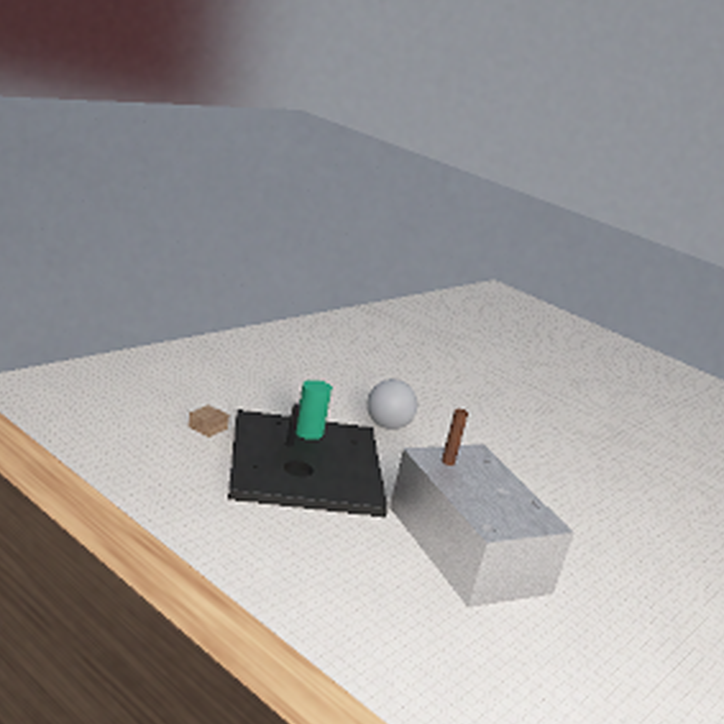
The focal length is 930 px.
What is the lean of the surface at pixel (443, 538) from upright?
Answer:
0 degrees
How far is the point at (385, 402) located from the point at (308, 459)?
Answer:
13.5 centimetres
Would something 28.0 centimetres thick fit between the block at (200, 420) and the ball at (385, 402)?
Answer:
no
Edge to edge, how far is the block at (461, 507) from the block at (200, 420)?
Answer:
21.1 centimetres
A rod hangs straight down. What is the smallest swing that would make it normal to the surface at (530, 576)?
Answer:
90 degrees
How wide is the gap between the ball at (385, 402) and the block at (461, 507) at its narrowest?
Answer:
13.4 centimetres
